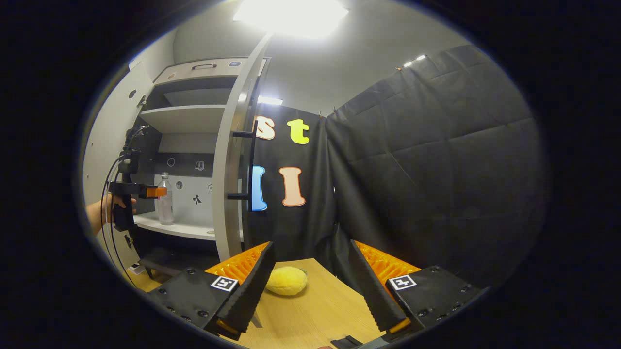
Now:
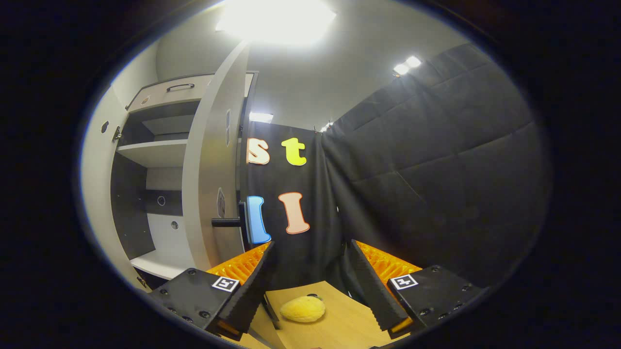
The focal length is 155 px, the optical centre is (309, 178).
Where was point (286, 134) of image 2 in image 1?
[292, 115]
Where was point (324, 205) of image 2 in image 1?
[321, 183]
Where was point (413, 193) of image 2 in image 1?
[404, 174]
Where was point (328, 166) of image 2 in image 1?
[328, 147]
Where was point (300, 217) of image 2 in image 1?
[297, 191]
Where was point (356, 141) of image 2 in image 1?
[356, 125]
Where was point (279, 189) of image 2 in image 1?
[281, 163]
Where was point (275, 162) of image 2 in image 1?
[280, 138]
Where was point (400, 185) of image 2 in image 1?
[392, 166]
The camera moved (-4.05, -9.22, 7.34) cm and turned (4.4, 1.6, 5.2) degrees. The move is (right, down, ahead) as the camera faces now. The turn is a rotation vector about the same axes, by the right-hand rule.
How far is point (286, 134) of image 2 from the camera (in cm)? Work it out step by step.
In image 1: (292, 115)
Lens distortion: too large to triangulate
Depth by eye ~ 112.4 cm
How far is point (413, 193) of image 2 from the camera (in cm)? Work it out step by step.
In image 1: (404, 174)
Lens distortion: too large to triangulate
Depth by eye ~ 60.8 cm
